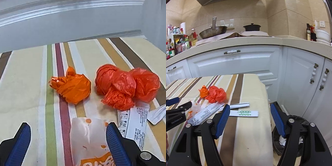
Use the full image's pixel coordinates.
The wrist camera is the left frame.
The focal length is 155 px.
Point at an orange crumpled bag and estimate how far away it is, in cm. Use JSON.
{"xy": [72, 88], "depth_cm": 19.9}
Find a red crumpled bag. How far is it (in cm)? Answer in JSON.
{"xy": [126, 85], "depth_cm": 18.0}
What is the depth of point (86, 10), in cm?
48.1
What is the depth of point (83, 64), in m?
0.293
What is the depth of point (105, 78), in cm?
19.5
